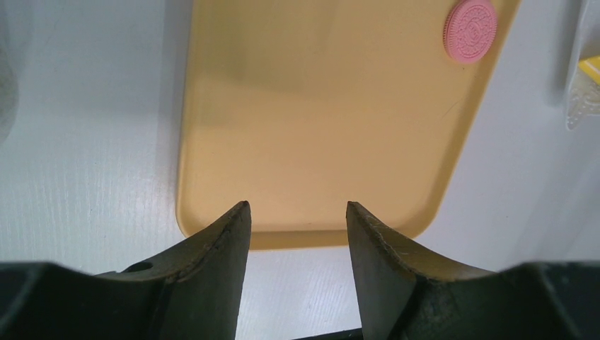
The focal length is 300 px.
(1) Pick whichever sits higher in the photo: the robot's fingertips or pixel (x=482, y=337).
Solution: the robot's fingertips
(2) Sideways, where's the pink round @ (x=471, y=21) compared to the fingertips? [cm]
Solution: 12.7 centimetres to the right
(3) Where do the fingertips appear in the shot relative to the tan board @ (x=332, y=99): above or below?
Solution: below
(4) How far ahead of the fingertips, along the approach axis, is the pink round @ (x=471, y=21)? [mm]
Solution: 144 millimetres
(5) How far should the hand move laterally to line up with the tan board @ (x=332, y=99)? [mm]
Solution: 23 millimetres to the right
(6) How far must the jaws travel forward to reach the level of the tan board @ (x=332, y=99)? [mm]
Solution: 90 millimetres
